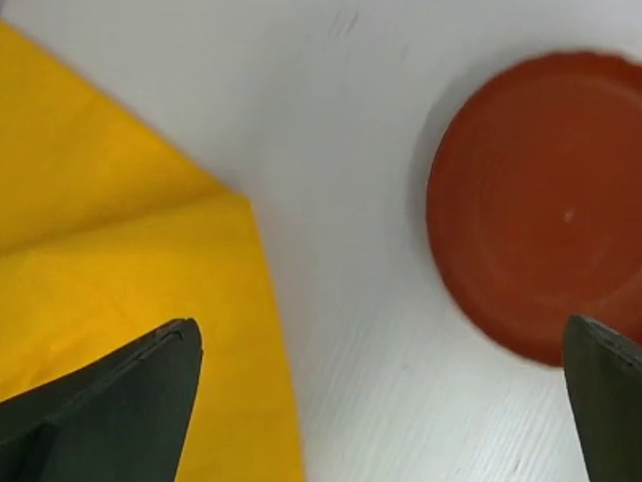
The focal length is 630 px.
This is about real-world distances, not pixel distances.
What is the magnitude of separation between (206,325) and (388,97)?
0.513 feet

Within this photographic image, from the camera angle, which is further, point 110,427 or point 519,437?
point 519,437

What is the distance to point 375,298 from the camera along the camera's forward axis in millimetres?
343

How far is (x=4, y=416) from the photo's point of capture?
0.302 ft

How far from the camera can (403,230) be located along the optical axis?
0.34 metres

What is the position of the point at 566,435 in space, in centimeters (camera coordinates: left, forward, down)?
(-13.9, 34.4, 11.0)

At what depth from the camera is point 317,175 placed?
344mm

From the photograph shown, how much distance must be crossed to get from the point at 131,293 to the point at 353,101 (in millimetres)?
154

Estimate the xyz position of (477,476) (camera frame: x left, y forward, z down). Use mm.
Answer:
(-87, 343, 131)

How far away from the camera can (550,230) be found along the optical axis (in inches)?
13.60

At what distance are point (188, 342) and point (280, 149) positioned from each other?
0.695ft

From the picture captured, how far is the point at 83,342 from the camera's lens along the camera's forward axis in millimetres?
334

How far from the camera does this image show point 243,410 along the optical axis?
0.34 metres

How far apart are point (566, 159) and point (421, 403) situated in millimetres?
159

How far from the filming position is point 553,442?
1.127 feet

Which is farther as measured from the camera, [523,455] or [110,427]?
[523,455]

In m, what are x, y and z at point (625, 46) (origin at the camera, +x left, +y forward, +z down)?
(-0.175, 0.350, -0.112)

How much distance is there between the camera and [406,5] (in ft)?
1.14

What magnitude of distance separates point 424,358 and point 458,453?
57 mm

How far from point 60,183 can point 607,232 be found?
0.979 feet

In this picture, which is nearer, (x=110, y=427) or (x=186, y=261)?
(x=110, y=427)
